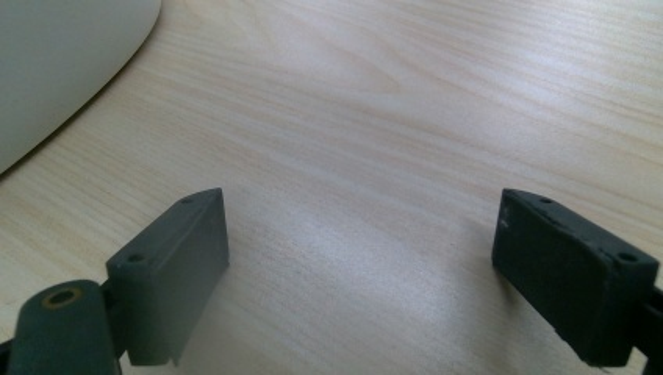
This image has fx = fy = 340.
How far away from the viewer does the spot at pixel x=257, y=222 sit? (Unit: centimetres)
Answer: Maybe 13.1 centimetres.
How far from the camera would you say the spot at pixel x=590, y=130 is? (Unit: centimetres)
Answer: About 14.4 centimetres from the camera.
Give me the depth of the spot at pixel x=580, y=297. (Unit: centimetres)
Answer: Maybe 6.9 centimetres.
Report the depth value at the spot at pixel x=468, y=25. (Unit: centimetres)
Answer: 17.8 centimetres, roughly.
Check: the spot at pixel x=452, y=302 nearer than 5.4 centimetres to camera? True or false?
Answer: False
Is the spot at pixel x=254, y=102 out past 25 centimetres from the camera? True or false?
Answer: False
